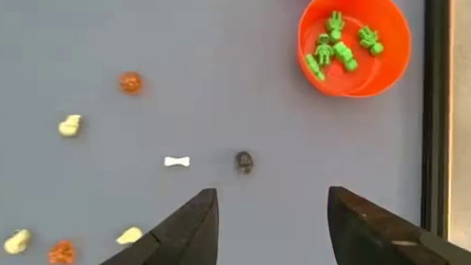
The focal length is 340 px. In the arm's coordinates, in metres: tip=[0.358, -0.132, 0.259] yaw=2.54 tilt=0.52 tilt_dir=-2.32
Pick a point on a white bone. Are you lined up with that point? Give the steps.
White bone: pixel (171, 161)
Going straight down, the gripper lands at: (228, 200)
Error right in the picture: about -0.061 m
Error up in the picture: about 0.041 m
Picture right, in the arm's axes = (cos(yaw), sin(yaw)) = (cos(2.54), sin(2.54)) = (-0.824, 0.566)
Picture up, in the arm's axes = (-sin(yaw), cos(yaw)) = (-0.566, -0.824)
Move = error right * picture right + error up * picture up = -0.061 * (-0.824, 0.566) + 0.041 * (-0.566, -0.824) = (0.027, -0.068) m
New position = tip + move = (0.358, -0.132) + (0.027, -0.068) = (0.385, -0.200) m
Length of the move = sqrt(0.027^2 + (-0.068)^2) = 0.073 m
Lined up (within 0.02 m)? 0.073 >= 0.02, so no
